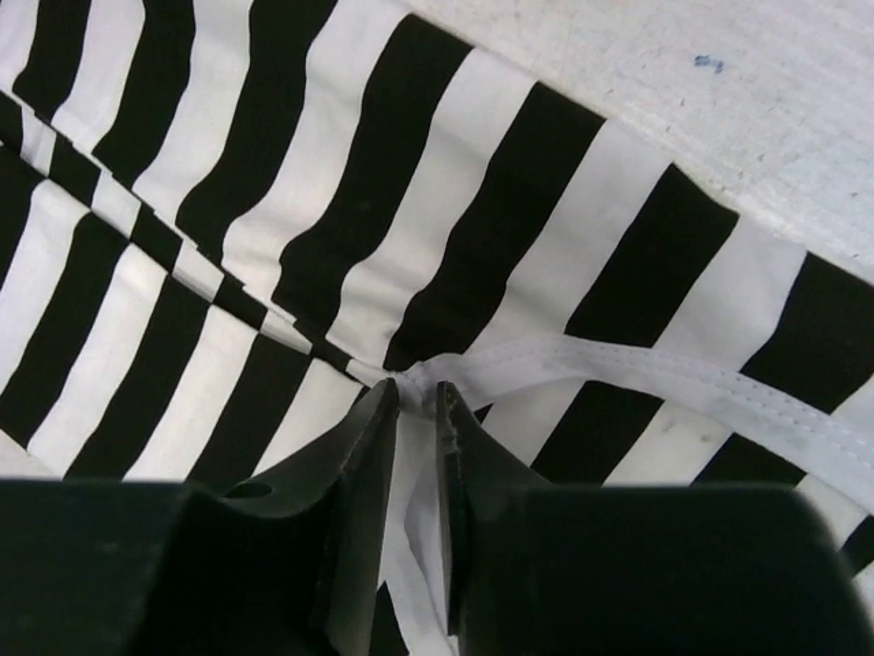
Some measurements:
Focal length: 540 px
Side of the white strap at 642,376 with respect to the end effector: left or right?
right
